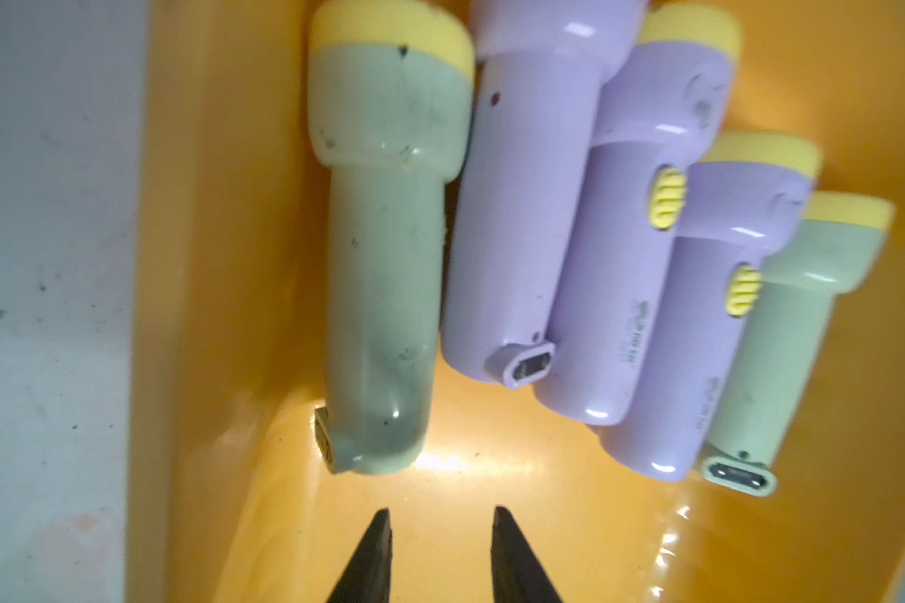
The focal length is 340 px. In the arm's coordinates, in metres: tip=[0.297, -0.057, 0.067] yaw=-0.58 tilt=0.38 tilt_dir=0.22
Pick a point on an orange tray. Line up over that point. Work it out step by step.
Orange tray: pixel (247, 527)
Going straight down, the gripper lands at: (409, 422)
Gap right in the picture ≈ -0.061 m
Gap up in the picture ≈ -0.021 m
Picture right, in the arm's axes = (cos(yaw), sin(yaw)) = (cos(-0.58), sin(-0.58)) = (0.836, -0.548)
Picture up, in the arm's axes = (-sin(yaw), cos(yaw)) = (0.548, 0.836)
Move = gap right × picture right + gap up × picture up = -0.061 × (0.836, -0.548) + (-0.021) × (0.548, 0.836) = (-0.063, 0.016) m
New position = tip + move = (0.297, -0.057) + (-0.063, 0.016) = (0.234, -0.041) m
Distance to move = √((-0.063)² + 0.016²) = 0.065 m
Lined up already (within 0.02 m)? 0.065 ≥ 0.02, so no
